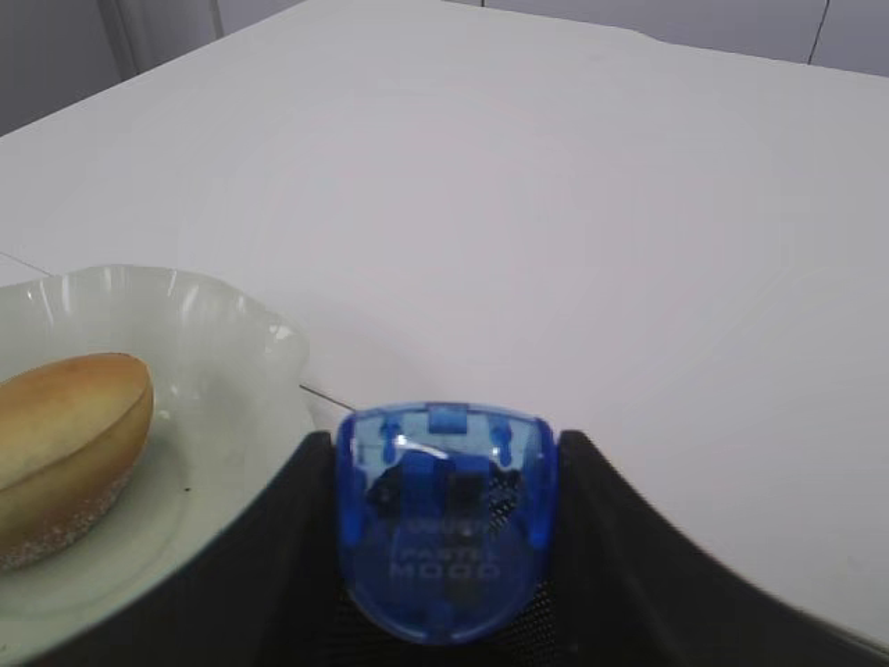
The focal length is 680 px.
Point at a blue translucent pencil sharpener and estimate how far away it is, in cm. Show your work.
Location: (446, 485)
Edge pixels: (339, 523), (550, 523)
Apparent size = 550 − 339 = 211 px
True size ≈ 3.2 cm
Distance = focal length × true size ÷ apparent size = 680 × 3.2 ÷ 211 = 10.3 cm
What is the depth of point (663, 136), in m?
0.559
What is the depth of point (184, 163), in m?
0.550
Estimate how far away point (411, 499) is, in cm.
10.2
